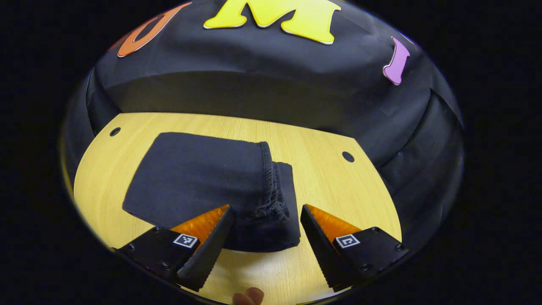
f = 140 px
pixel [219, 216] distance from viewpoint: 4.5 inches.
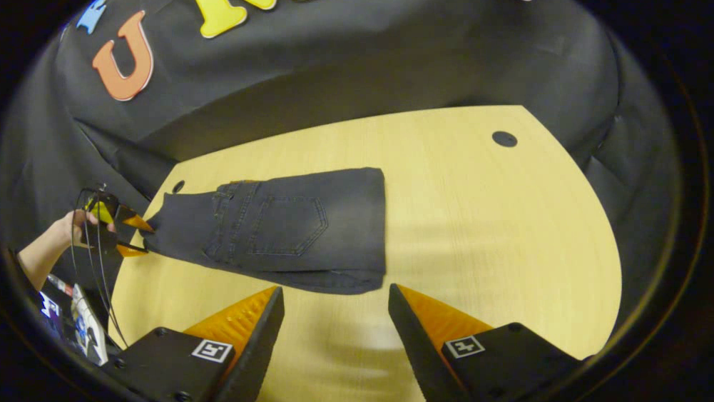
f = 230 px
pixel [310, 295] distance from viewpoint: 10.9 inches.
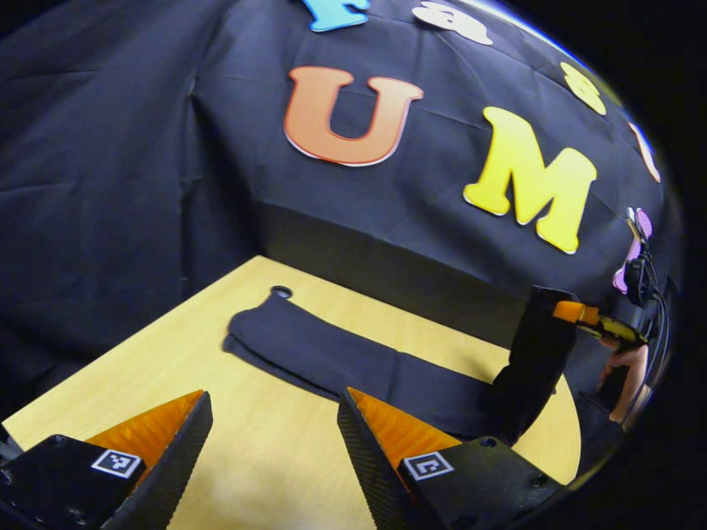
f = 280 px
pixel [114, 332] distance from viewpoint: 23.1 inches.
